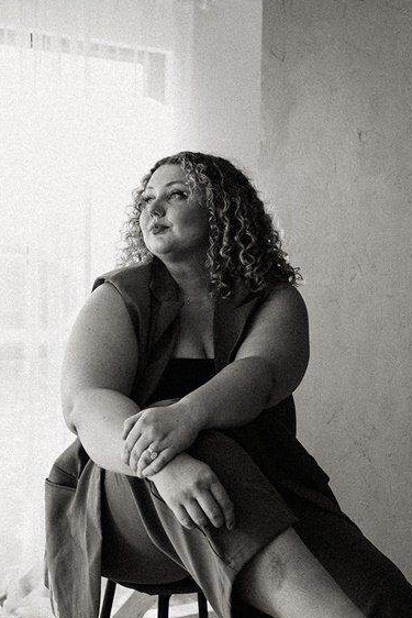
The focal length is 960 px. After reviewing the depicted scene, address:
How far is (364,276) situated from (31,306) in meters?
1.36

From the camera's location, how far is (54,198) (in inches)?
141

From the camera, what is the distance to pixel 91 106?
364cm

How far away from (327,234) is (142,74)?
1274 millimetres

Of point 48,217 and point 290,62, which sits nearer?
point 290,62

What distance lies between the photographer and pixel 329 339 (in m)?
2.90

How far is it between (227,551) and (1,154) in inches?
86.8

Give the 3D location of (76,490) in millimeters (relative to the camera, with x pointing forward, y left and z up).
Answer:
(1977, 266, -373)

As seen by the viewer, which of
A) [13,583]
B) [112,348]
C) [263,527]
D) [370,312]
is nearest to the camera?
[263,527]

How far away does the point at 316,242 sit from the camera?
9.61 feet

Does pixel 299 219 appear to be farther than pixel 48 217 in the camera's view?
No

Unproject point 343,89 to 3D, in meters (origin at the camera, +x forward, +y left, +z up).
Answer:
(2.82, -0.40, 0.64)

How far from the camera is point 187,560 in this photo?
68.1 inches

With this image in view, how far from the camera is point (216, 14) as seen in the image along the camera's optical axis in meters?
4.04

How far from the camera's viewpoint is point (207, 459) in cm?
177

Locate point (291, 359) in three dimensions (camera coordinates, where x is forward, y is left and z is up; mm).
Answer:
(2092, -187, -109)

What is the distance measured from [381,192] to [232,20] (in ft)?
5.58

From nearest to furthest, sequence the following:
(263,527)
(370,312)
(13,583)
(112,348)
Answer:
(263,527) < (112,348) < (370,312) < (13,583)

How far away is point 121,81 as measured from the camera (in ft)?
12.2

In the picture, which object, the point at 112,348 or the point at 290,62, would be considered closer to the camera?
the point at 112,348

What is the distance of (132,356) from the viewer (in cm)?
206

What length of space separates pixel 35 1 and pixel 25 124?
0.45m

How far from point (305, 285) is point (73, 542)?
1.31 metres
